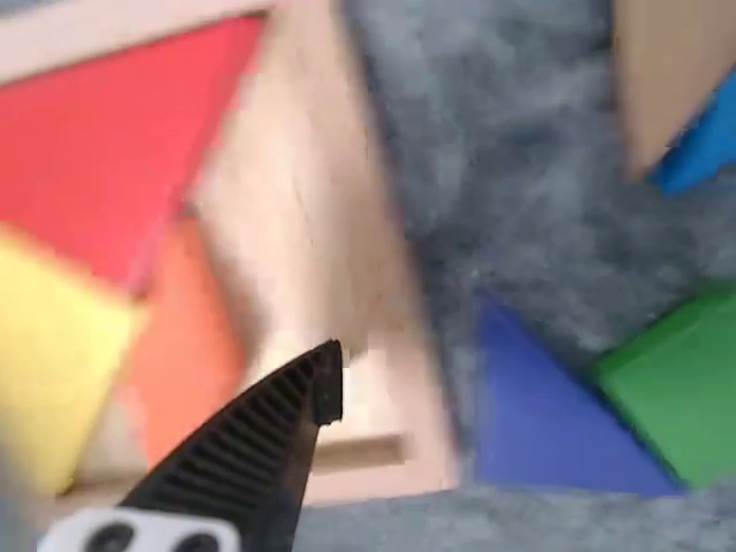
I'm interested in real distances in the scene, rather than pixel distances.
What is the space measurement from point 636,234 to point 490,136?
0.122ft

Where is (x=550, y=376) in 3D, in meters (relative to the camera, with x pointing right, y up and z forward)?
(0.038, -0.022, 0.115)

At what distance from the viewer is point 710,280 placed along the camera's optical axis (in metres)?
0.111

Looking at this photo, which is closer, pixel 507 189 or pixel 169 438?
pixel 507 189

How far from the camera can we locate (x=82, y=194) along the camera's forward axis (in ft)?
0.373

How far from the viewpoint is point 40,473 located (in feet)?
0.476

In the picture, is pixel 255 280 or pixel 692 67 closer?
pixel 692 67

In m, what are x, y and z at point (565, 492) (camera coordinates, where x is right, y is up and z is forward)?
(0.048, -0.056, 0.135)

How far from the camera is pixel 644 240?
11.0 centimetres

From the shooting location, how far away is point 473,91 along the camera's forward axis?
103mm

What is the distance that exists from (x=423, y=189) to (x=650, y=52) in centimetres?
4.8

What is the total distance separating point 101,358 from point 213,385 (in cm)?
3.0

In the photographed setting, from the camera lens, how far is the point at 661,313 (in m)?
0.115

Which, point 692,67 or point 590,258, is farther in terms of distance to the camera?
point 590,258

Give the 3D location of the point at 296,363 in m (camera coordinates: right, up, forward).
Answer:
(-0.018, -0.018, 0.109)

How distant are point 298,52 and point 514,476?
10.6 cm

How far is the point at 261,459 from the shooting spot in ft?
0.291

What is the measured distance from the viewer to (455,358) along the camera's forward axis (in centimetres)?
12.4

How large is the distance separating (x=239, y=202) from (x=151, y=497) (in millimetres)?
62

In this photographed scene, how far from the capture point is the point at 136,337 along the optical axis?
12.4 cm
